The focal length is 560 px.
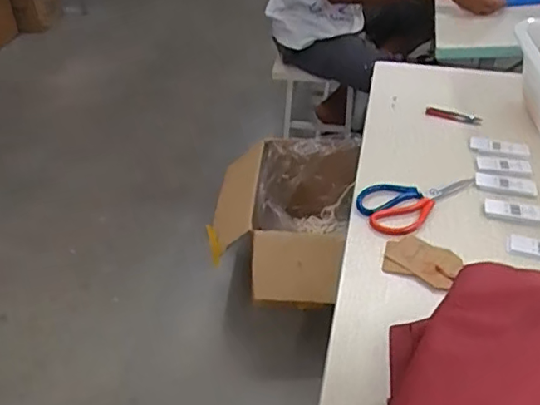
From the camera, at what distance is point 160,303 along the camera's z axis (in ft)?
5.548

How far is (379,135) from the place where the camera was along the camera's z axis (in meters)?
0.971

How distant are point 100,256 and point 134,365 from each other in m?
0.364

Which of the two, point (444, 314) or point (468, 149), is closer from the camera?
point (444, 314)

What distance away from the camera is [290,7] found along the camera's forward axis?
5.309ft

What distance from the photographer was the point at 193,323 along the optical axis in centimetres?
169.1

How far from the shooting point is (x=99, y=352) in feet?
5.457

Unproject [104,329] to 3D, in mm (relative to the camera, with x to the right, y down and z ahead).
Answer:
(-499, 383, 1679)

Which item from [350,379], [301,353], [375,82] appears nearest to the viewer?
[350,379]

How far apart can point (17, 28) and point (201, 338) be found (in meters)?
1.629

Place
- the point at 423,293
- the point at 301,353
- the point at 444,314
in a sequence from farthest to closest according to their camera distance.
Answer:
the point at 301,353, the point at 423,293, the point at 444,314

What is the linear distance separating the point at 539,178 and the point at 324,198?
0.949 metres

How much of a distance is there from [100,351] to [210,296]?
14.36 inches

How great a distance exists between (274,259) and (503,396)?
3.384 ft

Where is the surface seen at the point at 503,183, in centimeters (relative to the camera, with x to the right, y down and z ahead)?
(35.8, -2.9, 85.5)

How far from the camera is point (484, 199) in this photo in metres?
0.825

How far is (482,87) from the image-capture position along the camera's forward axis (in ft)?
3.516

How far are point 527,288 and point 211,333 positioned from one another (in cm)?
130.8

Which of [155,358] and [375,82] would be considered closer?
[375,82]

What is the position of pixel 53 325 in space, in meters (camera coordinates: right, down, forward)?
(-0.644, 0.366, 1.659)

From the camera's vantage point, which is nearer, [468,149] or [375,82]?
[468,149]

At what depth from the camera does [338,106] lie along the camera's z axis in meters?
1.933

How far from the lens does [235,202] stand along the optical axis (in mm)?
1815
